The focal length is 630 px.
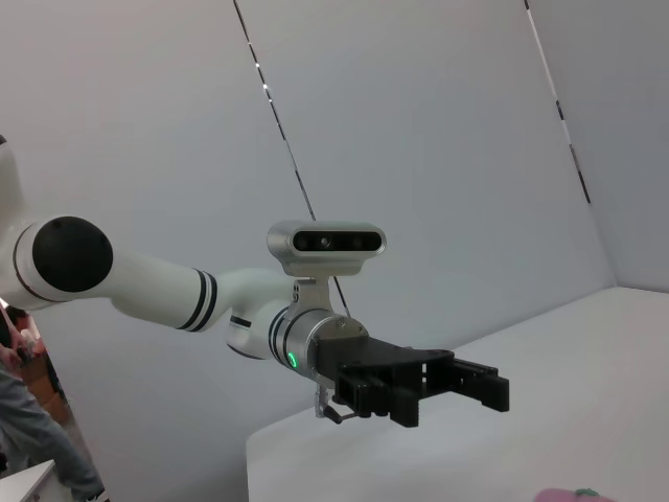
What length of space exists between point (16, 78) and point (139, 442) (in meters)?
0.506

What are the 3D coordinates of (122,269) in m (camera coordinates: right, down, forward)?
(-0.175, 0.013, 0.509)

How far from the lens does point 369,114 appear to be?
0.915 meters

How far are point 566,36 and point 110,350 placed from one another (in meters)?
0.758

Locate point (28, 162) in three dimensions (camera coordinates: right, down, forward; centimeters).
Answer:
(-40.6, -11.7, 83.1)

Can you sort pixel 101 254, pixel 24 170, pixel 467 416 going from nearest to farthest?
pixel 101 254
pixel 467 416
pixel 24 170

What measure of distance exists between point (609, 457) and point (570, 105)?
1.894 feet

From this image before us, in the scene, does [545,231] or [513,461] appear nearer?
[513,461]

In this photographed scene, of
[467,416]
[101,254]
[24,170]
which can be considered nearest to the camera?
[101,254]

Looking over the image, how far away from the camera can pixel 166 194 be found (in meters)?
0.866

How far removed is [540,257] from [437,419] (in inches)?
14.63

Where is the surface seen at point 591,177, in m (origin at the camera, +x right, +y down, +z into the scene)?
(0.371, -0.112, 0.949)

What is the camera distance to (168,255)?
34.09 inches

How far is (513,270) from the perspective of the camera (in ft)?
3.148

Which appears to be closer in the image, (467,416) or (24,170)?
(467,416)

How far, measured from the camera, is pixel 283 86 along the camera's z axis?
89.2cm

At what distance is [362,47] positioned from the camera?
35.79 inches

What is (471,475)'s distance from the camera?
561mm

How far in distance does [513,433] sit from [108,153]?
24.20 inches

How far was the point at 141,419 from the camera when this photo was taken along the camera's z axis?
865mm

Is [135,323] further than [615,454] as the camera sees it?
Yes

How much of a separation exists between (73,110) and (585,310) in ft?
2.474

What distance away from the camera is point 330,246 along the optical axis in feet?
1.745
